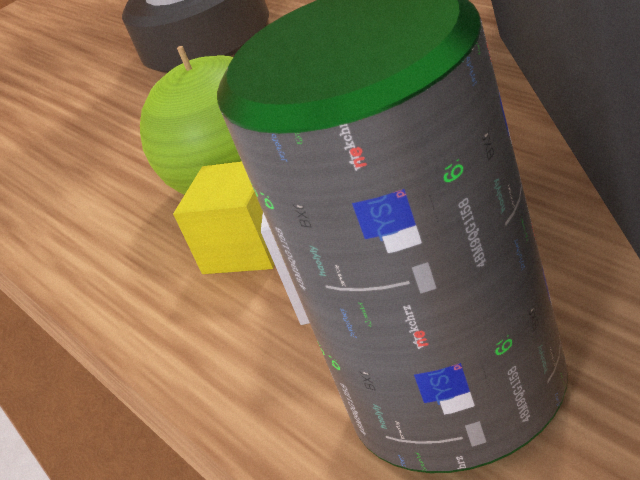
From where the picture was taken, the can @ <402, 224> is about 24.4 centimeters away.
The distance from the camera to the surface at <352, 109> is 22.8 centimeters.
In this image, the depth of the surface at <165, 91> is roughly 43.0 centimeters.
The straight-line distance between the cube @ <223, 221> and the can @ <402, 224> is 16.1 centimeters.
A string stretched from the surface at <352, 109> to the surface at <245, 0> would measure 36.5 centimeters.
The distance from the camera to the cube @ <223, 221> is 39.5 centimeters.
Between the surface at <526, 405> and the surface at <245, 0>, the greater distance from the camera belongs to the surface at <245, 0>.
